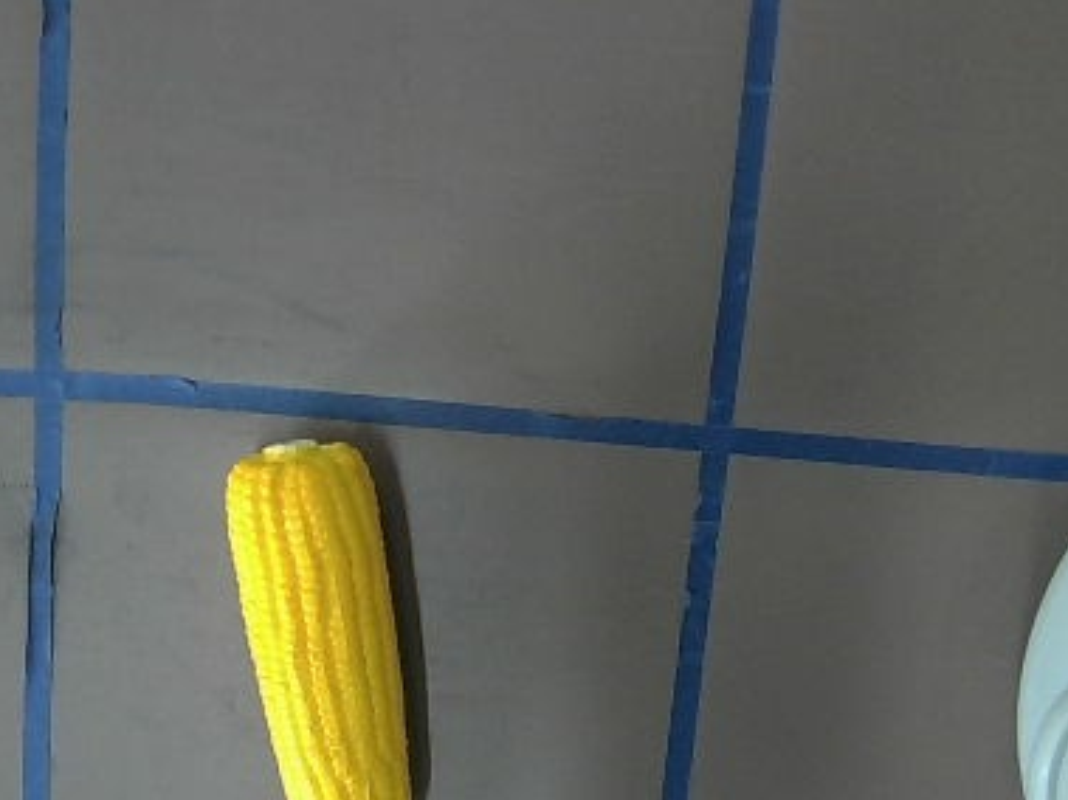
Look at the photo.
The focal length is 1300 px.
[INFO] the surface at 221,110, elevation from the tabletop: 0 millimeters
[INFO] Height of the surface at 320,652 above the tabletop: 47 millimeters
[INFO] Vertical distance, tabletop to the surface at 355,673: 43 millimeters
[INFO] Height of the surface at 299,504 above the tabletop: 45 millimeters
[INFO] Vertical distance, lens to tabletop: 465 millimeters
